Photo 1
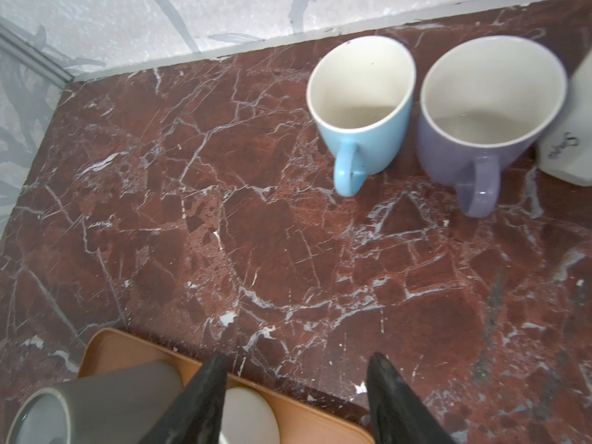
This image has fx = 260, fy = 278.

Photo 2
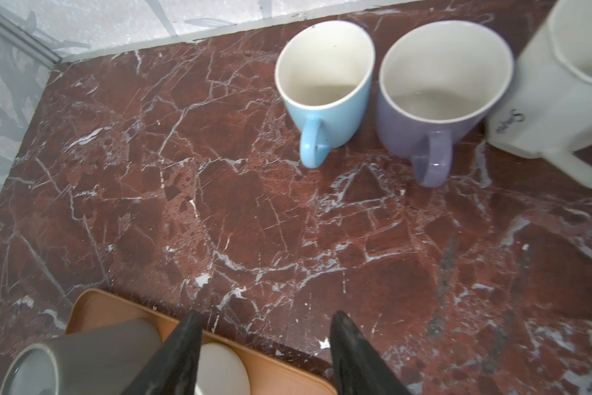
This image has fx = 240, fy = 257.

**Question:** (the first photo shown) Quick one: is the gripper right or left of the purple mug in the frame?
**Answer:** left

